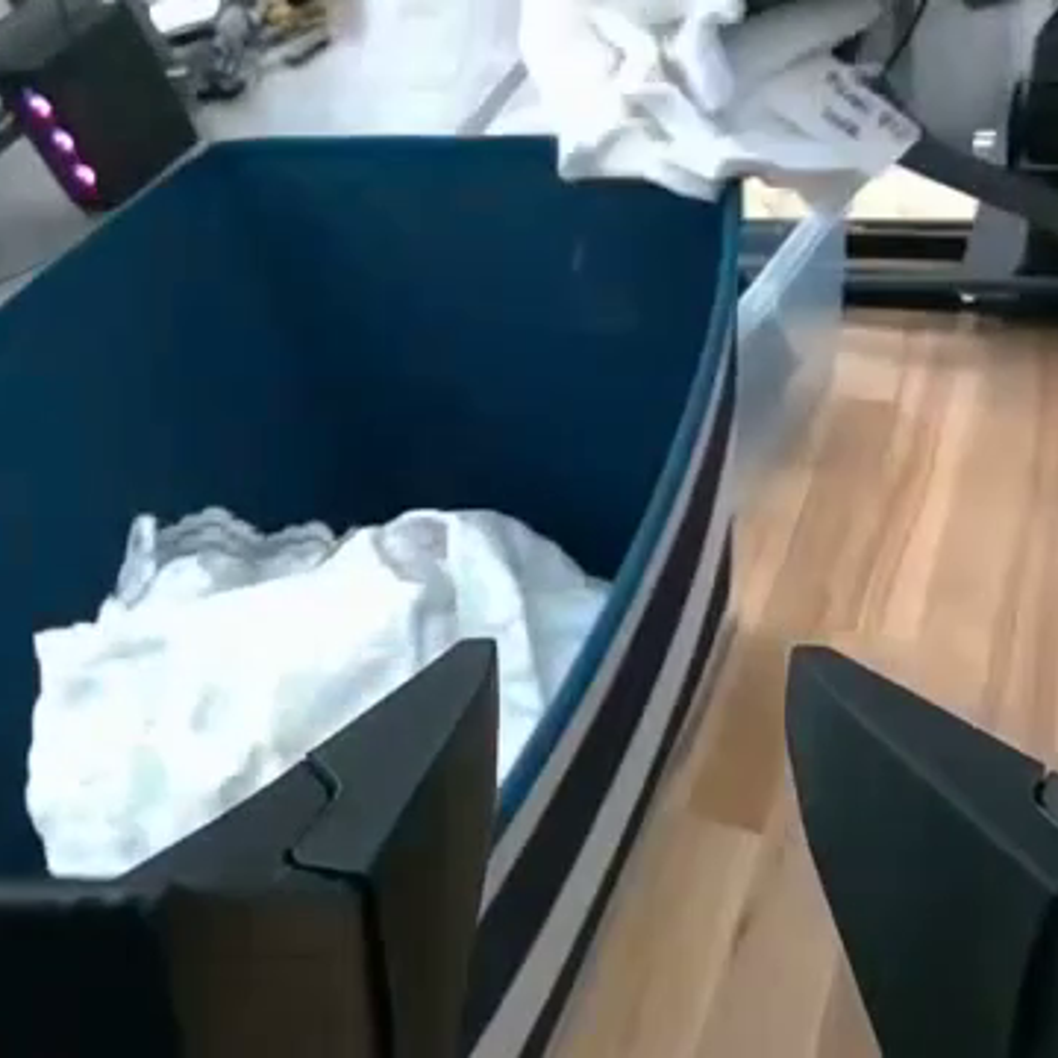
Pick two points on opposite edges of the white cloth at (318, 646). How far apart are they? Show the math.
Real span: about 21.9 cm
Opposite edges: (33, 721), (590, 576)
Span in the image = sqrt((590 - 33)^2 + (721 - 576)^2) = 576 px
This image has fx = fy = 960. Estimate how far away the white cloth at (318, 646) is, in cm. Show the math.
Distance = focal length * real span / span in the image = 960 * 21.9 / 576 = 36.5 cm
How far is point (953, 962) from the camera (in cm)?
6.9
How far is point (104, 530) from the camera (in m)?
0.43
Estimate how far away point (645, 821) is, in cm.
46.5
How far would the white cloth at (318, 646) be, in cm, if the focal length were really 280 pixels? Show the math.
Distance = focal length * real span / span in the image = 280 * 21.9 / 576 = 10.6 cm
